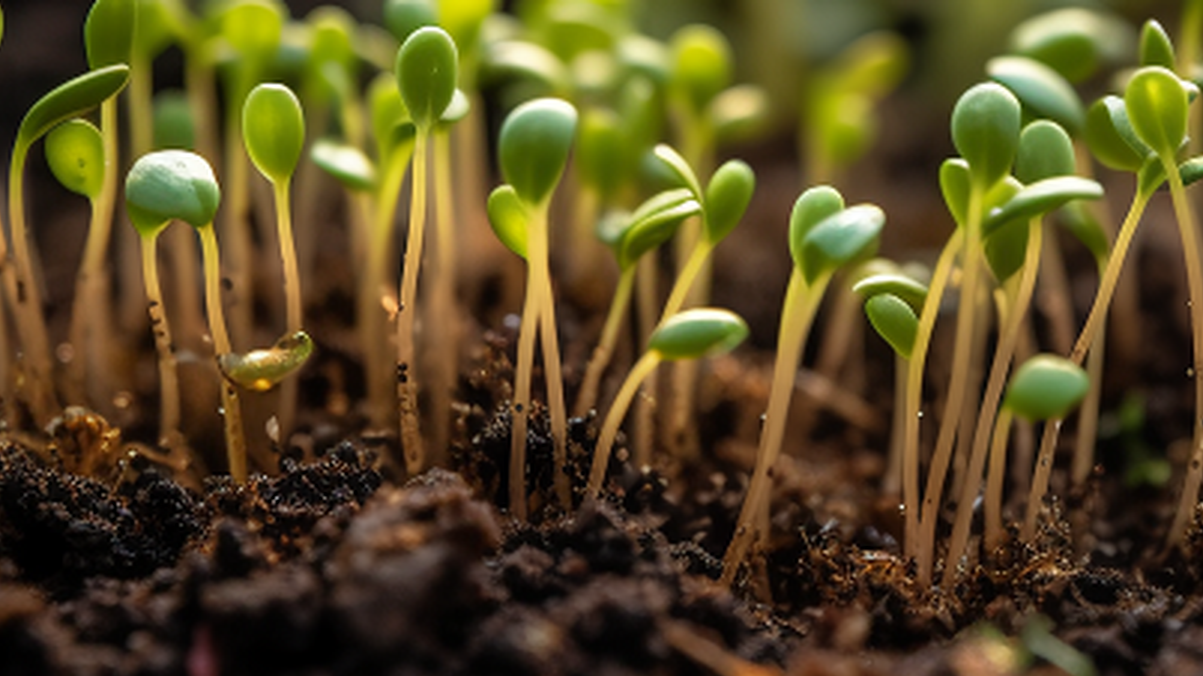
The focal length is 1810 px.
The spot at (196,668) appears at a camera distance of 15.2cm.
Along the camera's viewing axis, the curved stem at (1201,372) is 18.4cm out.
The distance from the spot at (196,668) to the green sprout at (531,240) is 5.2cm.
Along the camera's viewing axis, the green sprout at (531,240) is 17.7cm out.
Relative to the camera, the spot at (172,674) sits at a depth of 15.2cm.
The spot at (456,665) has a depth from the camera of 15.1cm.
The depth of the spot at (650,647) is 15.6cm.
